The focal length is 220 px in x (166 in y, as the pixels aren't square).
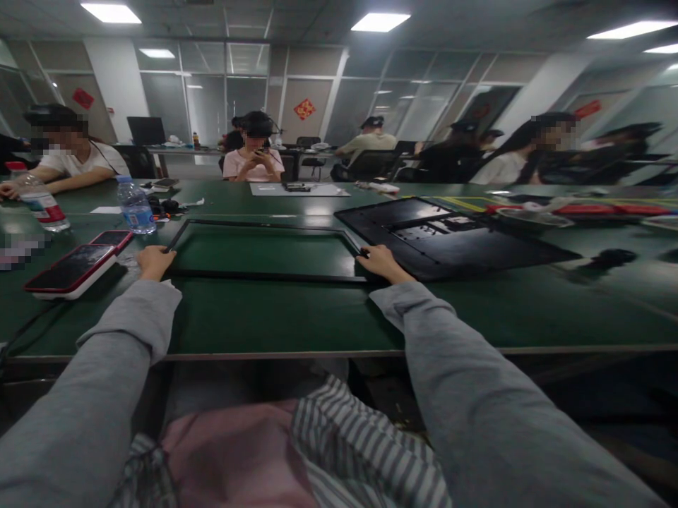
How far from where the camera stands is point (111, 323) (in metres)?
0.182

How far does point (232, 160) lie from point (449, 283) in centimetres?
154.3

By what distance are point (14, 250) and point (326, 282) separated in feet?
2.218

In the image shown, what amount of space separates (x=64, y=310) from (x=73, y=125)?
143.5 cm

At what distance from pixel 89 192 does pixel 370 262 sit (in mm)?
1340

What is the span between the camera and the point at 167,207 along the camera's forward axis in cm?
62.7

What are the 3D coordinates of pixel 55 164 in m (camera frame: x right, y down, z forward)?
(-1.492, -0.678, 0.704)

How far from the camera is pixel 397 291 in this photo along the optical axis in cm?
44.4

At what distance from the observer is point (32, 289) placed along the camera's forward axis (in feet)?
0.653

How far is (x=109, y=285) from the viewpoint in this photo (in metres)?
0.285

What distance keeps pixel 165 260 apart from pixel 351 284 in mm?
377

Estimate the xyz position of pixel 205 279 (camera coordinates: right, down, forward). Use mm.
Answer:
(-251, 68, 375)

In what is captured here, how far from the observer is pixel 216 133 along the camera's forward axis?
5873mm

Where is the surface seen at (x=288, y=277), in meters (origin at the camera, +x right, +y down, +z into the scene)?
(-0.098, 0.064, 0.457)

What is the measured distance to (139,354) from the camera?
19.1 centimetres

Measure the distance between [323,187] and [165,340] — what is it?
1.197 m

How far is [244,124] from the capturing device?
1.264 metres

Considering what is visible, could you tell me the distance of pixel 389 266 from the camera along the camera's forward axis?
518 mm
